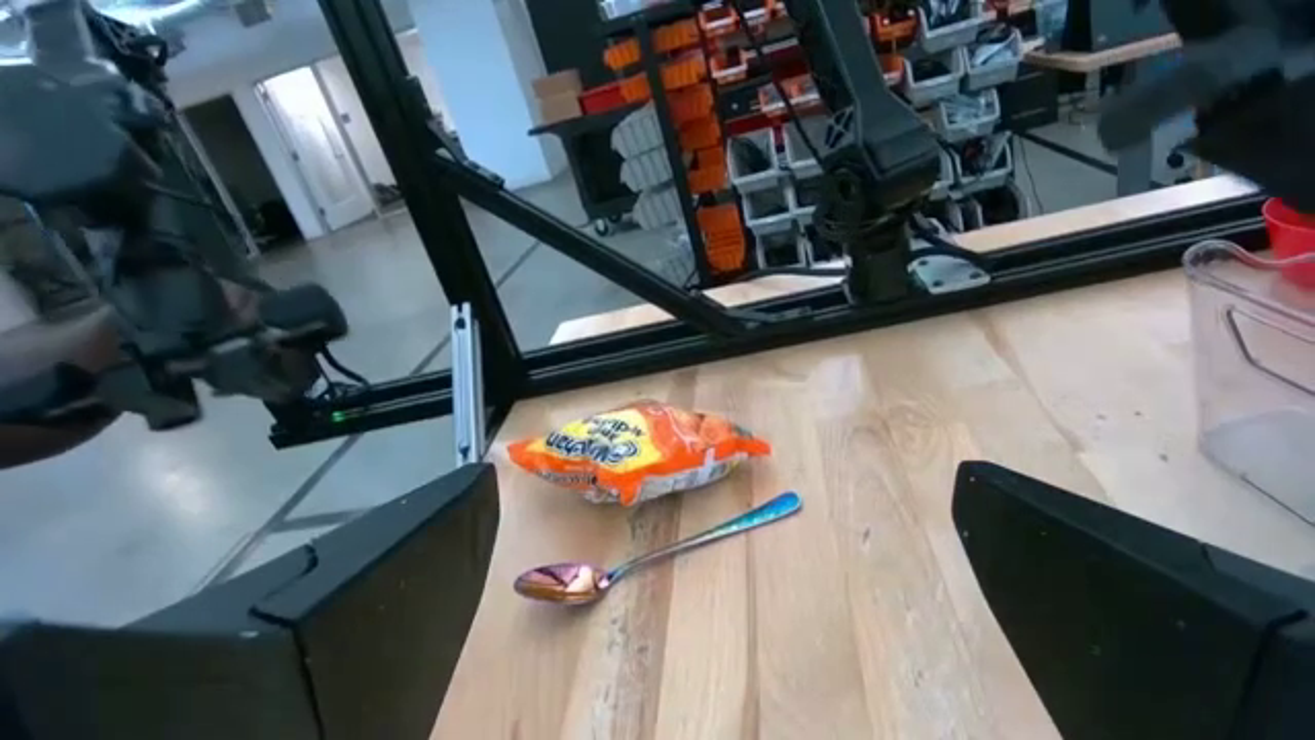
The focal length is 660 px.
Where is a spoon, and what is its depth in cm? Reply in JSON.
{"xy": [568, 582], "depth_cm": 37.3}
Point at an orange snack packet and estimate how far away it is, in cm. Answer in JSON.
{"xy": [646, 451], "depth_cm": 40.6}
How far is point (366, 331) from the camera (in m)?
3.47
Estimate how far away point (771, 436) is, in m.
0.47
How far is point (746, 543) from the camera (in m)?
0.39
